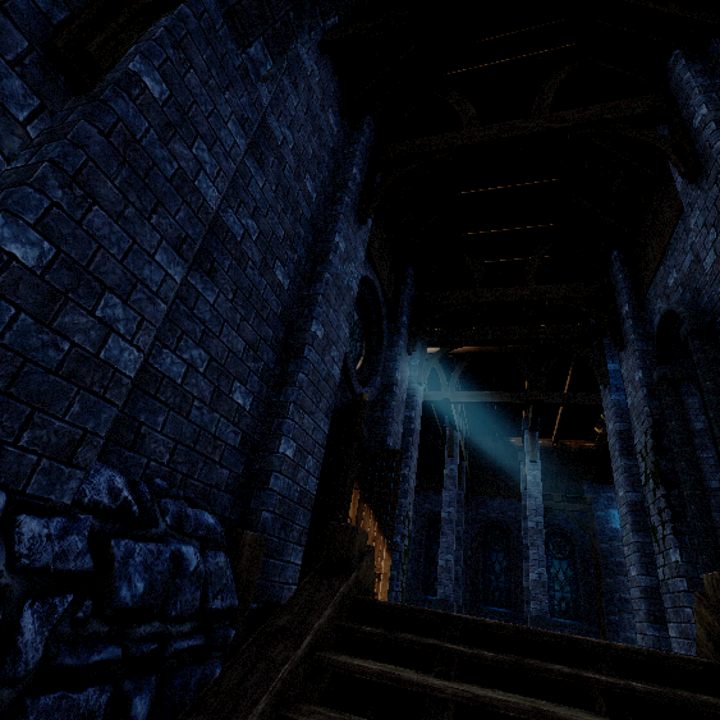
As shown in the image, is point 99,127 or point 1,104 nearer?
point 1,104

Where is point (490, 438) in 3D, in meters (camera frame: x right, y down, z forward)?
(7.28, 4.34, 22.83)

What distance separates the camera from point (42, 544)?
183cm

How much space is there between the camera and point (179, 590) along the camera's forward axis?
251cm

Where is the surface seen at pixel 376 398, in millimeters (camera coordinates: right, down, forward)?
(349, 799, 8581)

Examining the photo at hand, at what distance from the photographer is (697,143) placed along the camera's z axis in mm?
5013

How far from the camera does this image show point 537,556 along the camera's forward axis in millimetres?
13858

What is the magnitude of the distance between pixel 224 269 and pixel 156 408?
142cm

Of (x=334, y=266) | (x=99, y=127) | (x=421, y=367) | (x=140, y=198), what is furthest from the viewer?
(x=421, y=367)

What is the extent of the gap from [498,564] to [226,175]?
75.2 feet

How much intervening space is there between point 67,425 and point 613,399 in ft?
33.2

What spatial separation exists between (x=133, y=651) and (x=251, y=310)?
2.85 m

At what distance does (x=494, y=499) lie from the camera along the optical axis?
22334 mm

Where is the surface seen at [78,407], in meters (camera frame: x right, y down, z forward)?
(-1.47, 0.25, 2.15)

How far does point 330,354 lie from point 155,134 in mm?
3151

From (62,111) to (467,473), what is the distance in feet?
72.6

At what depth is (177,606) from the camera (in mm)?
2464

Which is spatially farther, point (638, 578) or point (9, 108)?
point (638, 578)

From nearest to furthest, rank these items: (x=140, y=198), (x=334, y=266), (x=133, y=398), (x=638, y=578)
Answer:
(x=140, y=198)
(x=133, y=398)
(x=334, y=266)
(x=638, y=578)

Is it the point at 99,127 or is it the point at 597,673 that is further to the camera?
the point at 597,673

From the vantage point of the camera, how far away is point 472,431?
74.3ft

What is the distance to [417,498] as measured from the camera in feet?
77.1

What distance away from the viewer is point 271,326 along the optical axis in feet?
14.8
